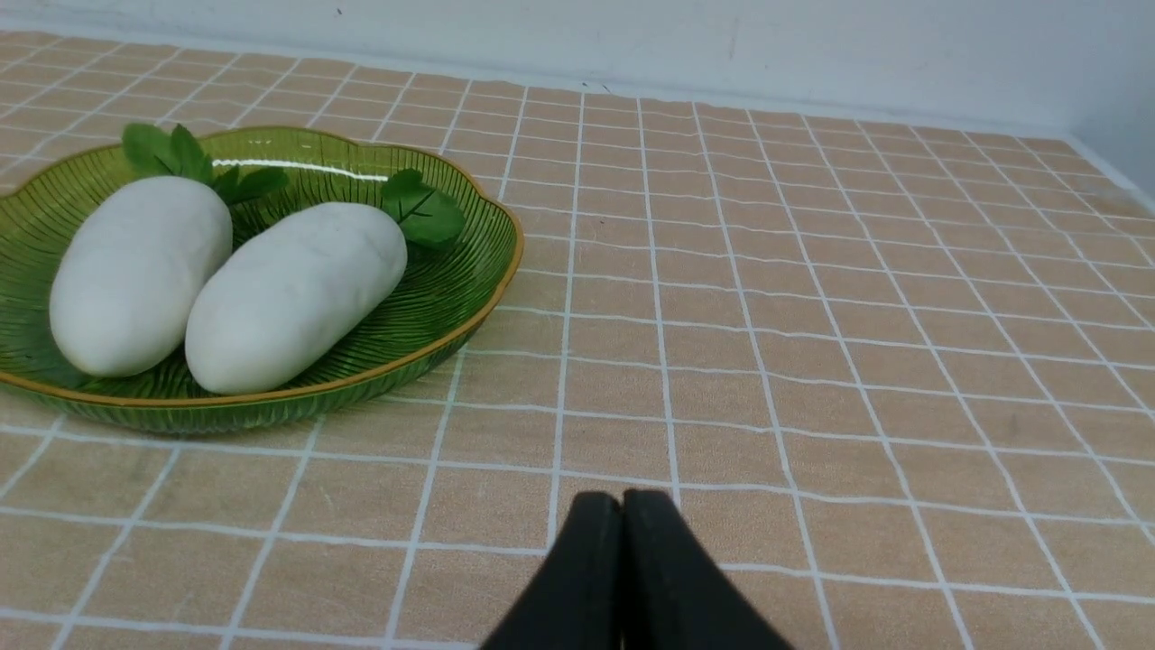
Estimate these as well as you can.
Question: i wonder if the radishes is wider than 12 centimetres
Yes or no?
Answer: No.

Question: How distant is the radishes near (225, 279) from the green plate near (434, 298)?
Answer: 10 centimetres.

